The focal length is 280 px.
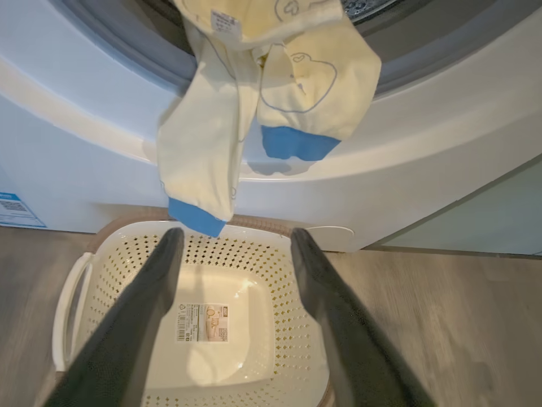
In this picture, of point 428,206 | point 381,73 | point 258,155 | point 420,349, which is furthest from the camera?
point 420,349

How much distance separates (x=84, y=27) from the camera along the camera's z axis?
0.15m

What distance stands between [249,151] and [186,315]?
29.5cm

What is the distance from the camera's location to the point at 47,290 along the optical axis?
37.8 centimetres

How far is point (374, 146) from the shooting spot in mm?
278

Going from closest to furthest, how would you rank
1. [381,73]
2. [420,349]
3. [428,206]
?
[381,73], [428,206], [420,349]

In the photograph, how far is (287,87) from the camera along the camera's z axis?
0.20m

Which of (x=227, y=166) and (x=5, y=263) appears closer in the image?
(x=227, y=166)

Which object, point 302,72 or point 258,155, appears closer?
point 302,72

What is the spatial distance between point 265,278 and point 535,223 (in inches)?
17.55

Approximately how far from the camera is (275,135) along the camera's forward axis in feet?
0.76

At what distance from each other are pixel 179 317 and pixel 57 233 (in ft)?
0.81

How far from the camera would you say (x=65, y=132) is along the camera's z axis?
204mm

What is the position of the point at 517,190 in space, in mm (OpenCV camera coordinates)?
(299, -16, 354)

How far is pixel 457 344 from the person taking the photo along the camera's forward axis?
0.58m

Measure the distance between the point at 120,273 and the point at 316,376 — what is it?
27.9 centimetres

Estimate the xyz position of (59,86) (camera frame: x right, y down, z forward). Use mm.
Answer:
(-158, -88, 183)

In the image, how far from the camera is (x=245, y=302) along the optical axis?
46.7 cm

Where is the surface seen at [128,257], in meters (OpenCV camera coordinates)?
(-0.192, 0.074, 0.352)

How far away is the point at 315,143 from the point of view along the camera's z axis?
240 millimetres

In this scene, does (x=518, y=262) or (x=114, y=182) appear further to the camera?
(x=518, y=262)

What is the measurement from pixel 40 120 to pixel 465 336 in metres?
0.78

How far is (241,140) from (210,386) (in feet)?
1.19
